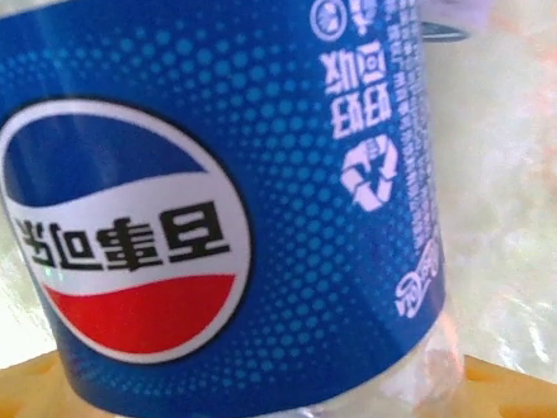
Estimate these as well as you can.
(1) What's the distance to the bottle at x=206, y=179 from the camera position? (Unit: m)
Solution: 0.050 m
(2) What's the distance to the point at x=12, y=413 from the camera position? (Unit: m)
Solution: 0.068 m
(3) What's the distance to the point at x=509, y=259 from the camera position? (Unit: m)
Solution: 0.168 m
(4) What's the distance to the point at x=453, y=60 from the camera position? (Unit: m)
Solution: 0.143 m
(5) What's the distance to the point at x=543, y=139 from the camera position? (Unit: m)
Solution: 0.161 m
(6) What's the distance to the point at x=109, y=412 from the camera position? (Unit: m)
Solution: 0.062 m
